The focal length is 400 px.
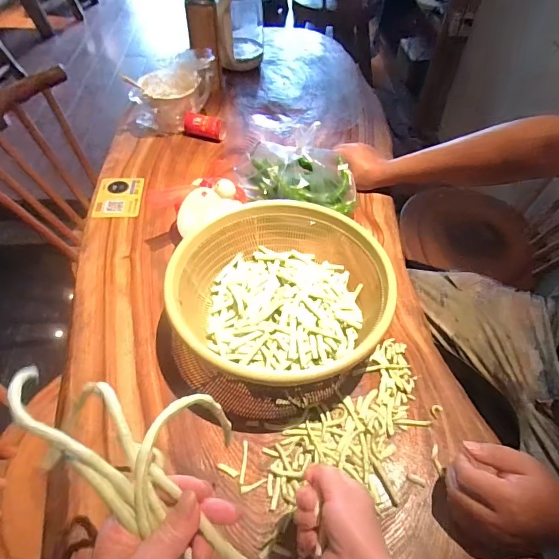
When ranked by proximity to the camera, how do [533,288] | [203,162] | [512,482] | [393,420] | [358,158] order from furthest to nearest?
1. [533,288]
2. [203,162]
3. [358,158]
4. [393,420]
5. [512,482]

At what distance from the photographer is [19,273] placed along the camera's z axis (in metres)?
1.597

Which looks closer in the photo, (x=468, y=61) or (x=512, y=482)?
(x=512, y=482)

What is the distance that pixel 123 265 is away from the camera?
0.744 meters

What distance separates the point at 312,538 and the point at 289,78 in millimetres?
1251

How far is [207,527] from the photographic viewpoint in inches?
10.61

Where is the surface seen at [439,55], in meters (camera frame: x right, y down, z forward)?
(0.768, -1.072, 1.928)

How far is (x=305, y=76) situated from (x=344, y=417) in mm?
1106

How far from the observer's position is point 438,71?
196.0 centimetres

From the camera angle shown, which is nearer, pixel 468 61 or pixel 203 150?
pixel 203 150

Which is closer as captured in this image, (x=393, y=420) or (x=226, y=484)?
(x=226, y=484)

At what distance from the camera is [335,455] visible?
1.700 ft

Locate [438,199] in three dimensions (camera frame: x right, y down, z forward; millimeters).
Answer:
(498, -251, 1251)

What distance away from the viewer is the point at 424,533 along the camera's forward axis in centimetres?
47.6

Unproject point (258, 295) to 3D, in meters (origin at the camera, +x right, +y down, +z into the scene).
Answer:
(-0.033, 0.025, 0.638)

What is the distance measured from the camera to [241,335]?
601 mm

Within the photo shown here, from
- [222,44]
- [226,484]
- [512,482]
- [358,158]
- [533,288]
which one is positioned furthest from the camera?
[222,44]

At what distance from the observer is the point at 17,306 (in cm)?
159.7

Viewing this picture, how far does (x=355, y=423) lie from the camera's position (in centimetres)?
54.9

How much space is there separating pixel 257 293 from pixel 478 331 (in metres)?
0.476

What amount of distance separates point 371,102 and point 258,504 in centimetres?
108.5

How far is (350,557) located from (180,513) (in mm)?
150

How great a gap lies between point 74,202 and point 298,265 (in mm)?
828
